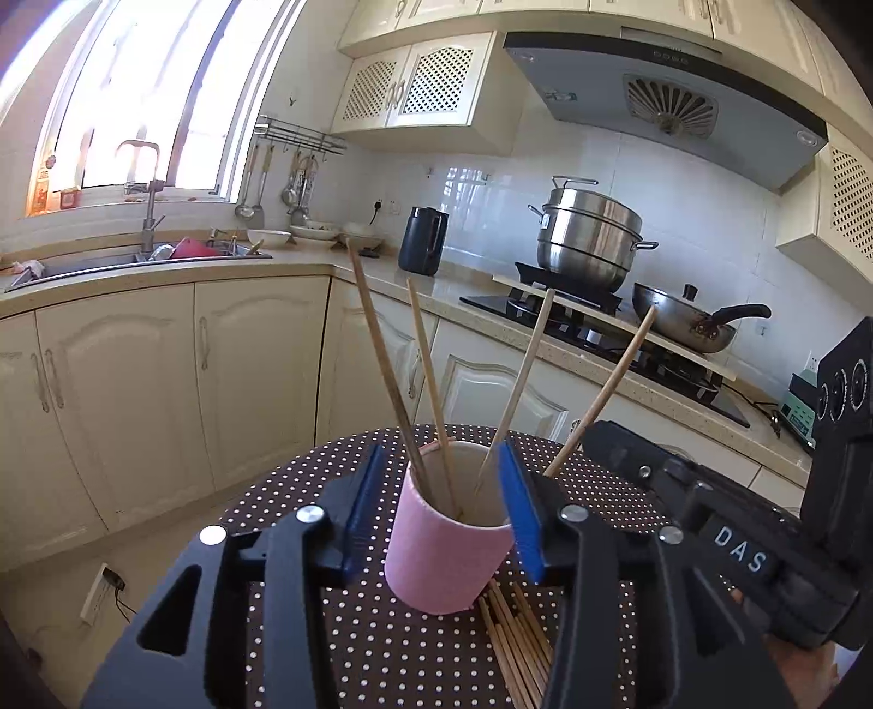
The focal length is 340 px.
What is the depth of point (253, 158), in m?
0.992
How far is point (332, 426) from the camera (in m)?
1.100
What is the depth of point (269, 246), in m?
1.016
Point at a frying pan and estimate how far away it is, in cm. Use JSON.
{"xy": [680, 321], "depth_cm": 60.7}
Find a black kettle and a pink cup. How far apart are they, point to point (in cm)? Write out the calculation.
Black kettle: at (425, 227), depth ≈ 103.3 cm
Pink cup: at (441, 562), depth ≈ 16.8 cm
Difference in the image plane ≈ 56.2 cm
Depth difference = 103.3 - 16.8 = 86.5 cm
Distance = √(difference in the image plane² + depth difference²) = √(56.2² + 86.5²) = 103.2 cm
